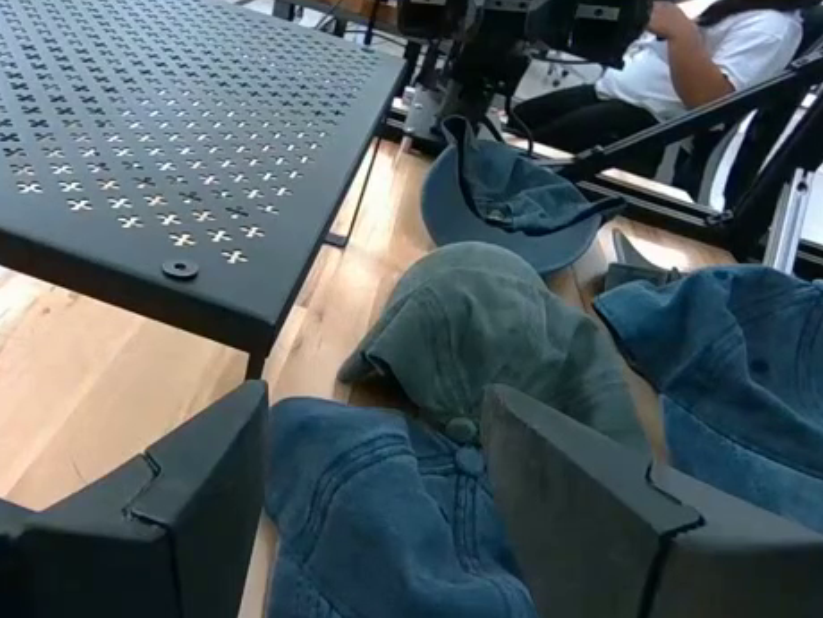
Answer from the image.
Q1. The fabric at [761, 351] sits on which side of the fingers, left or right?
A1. Right.

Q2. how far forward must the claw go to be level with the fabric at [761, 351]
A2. Roughly 0.260 m.

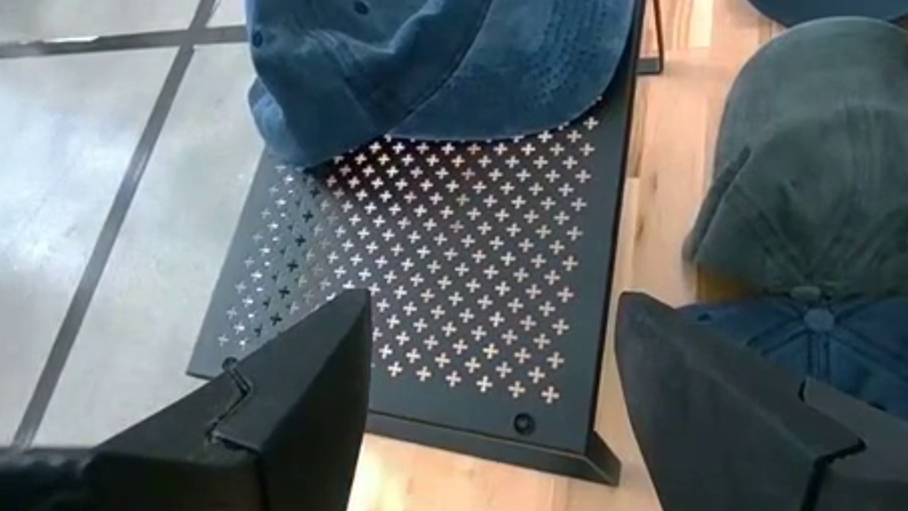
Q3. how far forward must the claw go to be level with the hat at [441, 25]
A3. Roughly 0.269 m.

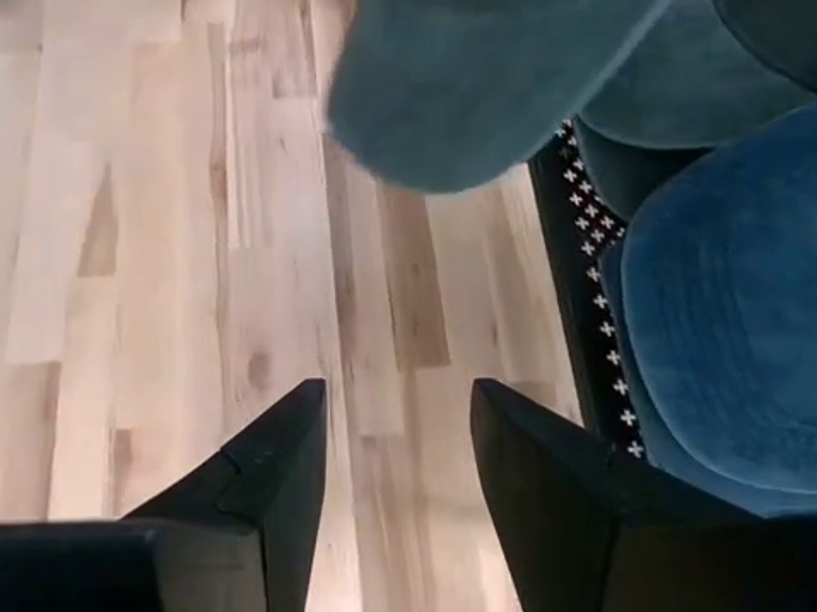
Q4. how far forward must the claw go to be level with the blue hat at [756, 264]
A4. Roughly 0.112 m.

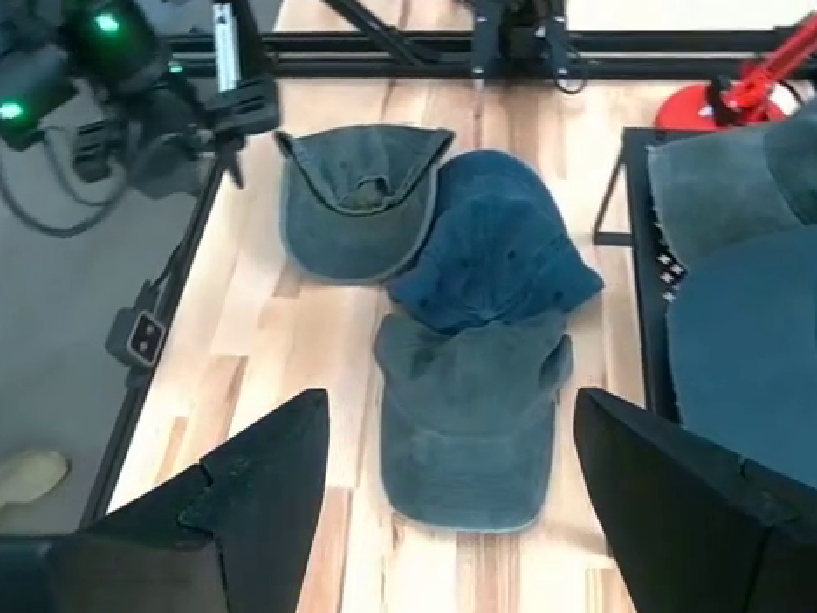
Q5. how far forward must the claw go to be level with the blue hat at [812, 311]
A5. Roughly 0.163 m.

